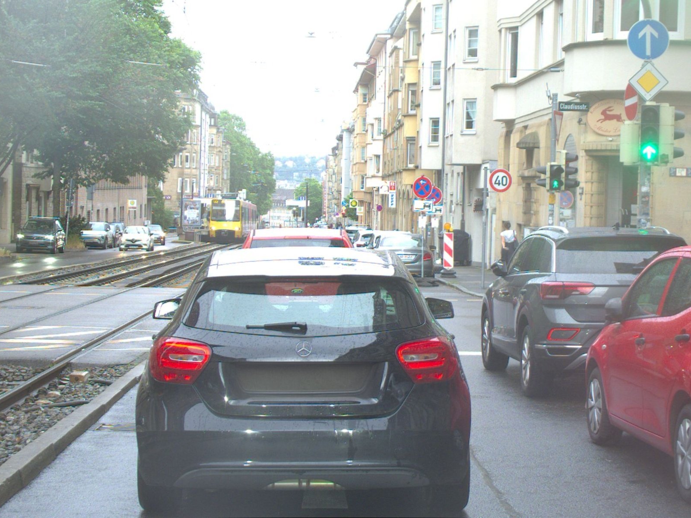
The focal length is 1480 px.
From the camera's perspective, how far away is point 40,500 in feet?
27.2

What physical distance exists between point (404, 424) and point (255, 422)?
29.0 inches

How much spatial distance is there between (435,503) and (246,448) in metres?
1.16

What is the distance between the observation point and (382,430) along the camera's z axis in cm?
732

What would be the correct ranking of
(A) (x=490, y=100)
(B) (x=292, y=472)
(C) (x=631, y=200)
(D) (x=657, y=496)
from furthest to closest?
(A) (x=490, y=100) → (C) (x=631, y=200) → (D) (x=657, y=496) → (B) (x=292, y=472)

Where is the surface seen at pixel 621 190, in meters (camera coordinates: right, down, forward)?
(6.40, -1.58, 34.40)

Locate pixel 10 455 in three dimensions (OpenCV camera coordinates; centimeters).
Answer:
(-222, 129, 980)

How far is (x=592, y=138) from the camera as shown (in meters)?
35.7

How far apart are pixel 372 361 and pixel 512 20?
4172cm

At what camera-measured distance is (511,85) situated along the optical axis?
47461 mm

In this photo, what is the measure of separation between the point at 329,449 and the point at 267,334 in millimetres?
646

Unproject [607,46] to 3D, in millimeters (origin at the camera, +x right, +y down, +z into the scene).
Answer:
(5900, -4752, 33400)

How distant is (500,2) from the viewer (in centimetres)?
5539

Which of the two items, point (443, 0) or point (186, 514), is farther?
point (443, 0)

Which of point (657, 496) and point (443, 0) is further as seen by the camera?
point (443, 0)

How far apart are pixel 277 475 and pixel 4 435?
4.65m

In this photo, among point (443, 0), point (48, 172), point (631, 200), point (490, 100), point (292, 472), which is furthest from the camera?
point (48, 172)

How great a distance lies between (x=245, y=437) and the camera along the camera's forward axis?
7.39 meters

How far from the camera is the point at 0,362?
1585cm

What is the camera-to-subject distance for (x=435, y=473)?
7351mm

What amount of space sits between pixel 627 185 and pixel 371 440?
2810 cm

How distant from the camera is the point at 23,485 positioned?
28.1ft

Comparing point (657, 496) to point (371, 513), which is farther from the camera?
point (657, 496)
